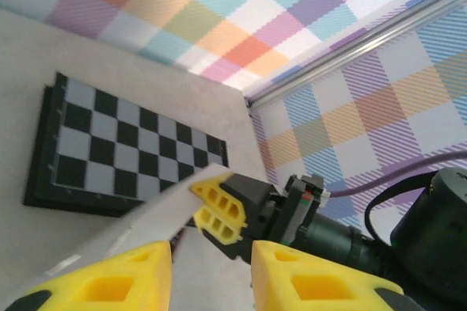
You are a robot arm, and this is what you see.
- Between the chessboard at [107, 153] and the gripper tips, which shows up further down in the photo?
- The gripper tips.
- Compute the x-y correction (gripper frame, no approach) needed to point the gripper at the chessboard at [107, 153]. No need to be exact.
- Left by 14 cm, then down by 14 cm.
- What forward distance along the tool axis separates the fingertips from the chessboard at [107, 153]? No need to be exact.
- 32 cm.
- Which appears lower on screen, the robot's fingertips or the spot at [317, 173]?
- The robot's fingertips.
